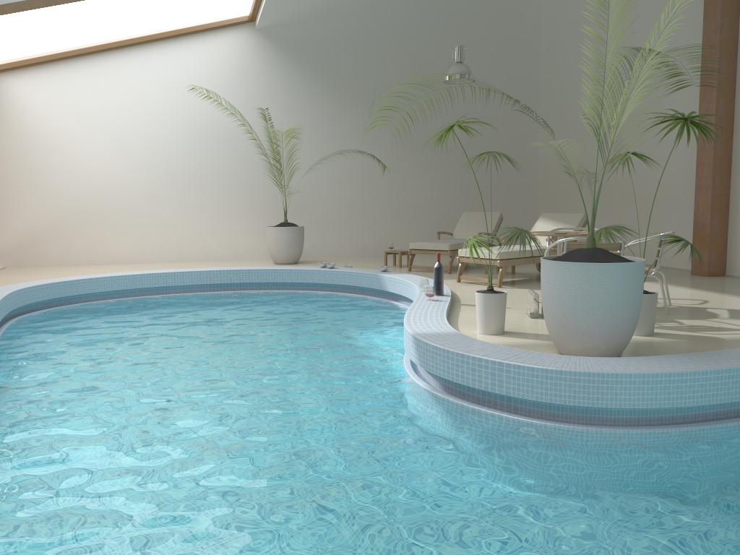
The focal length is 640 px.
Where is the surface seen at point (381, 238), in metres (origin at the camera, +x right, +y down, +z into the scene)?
(0.22, -0.75, 12.49)

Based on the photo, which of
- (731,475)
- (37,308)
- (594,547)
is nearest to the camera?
(594,547)

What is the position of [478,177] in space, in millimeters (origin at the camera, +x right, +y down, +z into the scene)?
(2186, -2012, 12881)

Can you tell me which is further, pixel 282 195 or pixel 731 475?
pixel 282 195

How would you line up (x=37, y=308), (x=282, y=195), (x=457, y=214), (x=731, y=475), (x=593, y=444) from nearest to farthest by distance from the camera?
1. (x=731, y=475)
2. (x=593, y=444)
3. (x=37, y=308)
4. (x=282, y=195)
5. (x=457, y=214)

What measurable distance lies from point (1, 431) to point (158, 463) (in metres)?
1.18

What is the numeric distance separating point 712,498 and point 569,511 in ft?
2.15

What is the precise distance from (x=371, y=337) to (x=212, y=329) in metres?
1.74

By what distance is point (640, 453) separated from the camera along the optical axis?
327cm

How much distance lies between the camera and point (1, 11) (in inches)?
246

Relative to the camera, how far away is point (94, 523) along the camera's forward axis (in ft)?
8.55

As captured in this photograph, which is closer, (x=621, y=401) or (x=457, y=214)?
(x=621, y=401)

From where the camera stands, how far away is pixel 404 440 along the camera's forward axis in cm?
348

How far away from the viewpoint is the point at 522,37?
12804 millimetres

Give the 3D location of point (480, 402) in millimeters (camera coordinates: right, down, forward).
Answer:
(705, 798, 4102)

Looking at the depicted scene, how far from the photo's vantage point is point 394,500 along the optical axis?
2782mm

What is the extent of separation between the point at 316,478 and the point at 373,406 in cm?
110

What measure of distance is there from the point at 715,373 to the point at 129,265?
964 centimetres

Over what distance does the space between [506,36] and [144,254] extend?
26.7 feet

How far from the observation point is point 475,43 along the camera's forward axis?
12.6m

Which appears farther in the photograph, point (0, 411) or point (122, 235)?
point (122, 235)

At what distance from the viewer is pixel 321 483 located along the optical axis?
2.96 meters

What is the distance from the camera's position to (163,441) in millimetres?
3498
